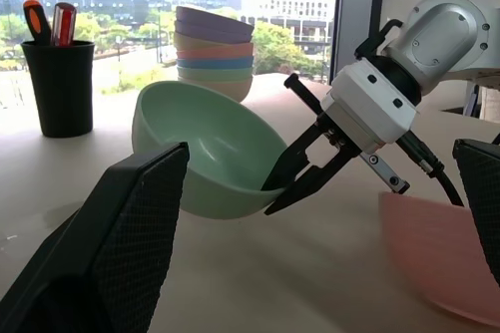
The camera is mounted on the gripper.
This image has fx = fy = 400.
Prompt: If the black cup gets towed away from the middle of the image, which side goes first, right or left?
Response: Left

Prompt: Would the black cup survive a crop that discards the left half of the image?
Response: No

